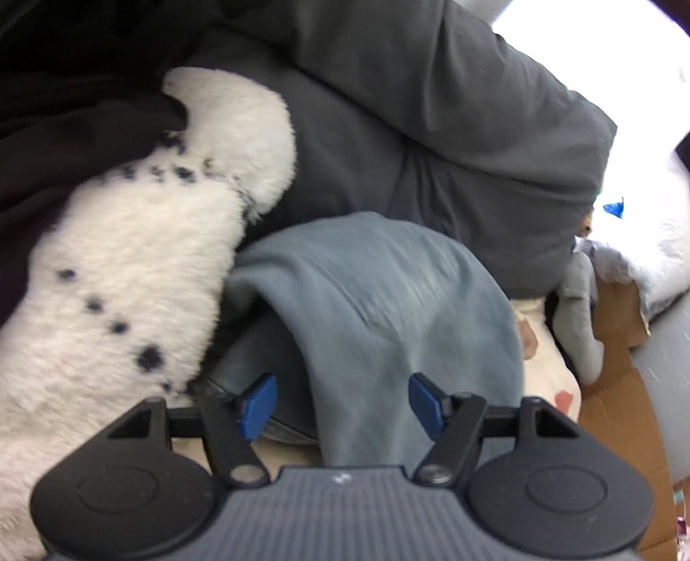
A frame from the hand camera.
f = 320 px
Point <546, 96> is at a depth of 12.6 inches.
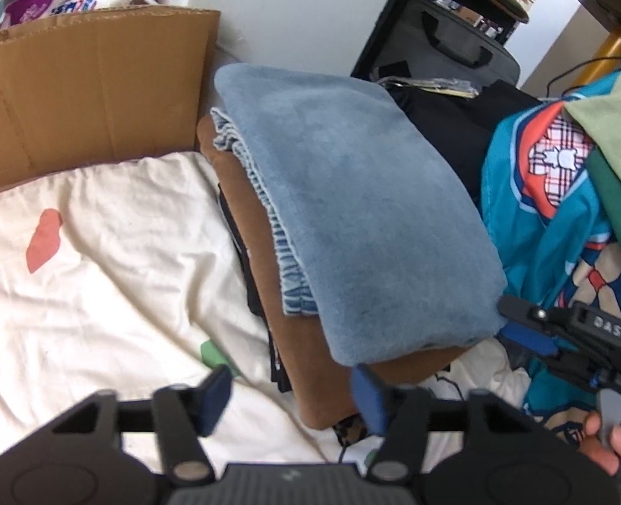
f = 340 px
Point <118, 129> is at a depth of 12.7 inches.
